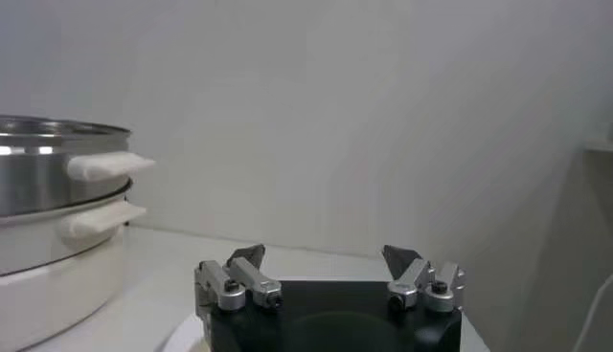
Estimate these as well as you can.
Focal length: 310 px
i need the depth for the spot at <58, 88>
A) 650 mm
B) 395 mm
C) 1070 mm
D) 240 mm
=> A)
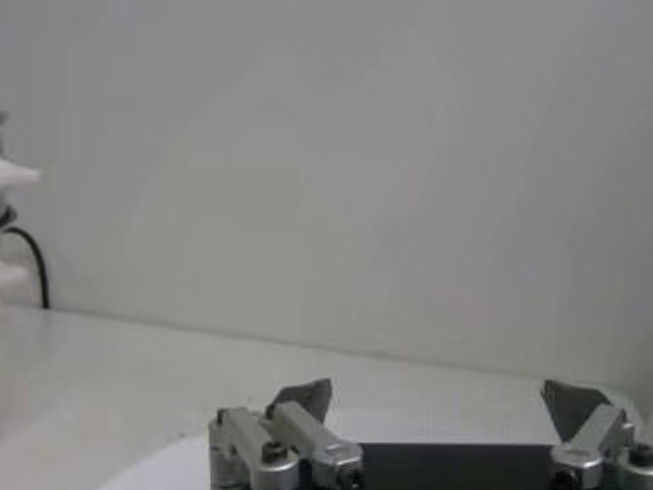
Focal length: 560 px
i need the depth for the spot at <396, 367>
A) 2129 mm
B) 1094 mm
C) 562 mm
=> C)
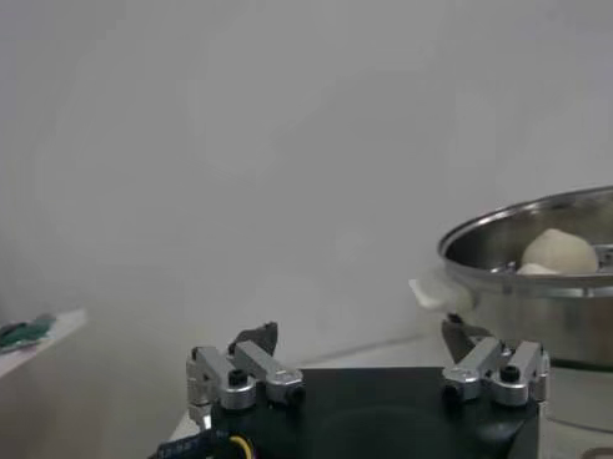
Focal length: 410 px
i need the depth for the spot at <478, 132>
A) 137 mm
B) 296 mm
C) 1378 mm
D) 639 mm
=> D)
